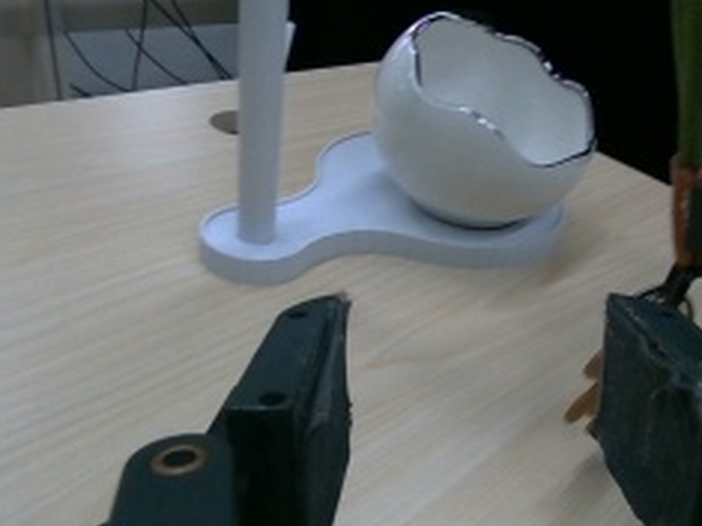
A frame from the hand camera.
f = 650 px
The white bowl at (482,127) appears at a camera distance of 33.1 centimeters.
The white bowl at (482,127) is roughly 12.8 centimeters across.
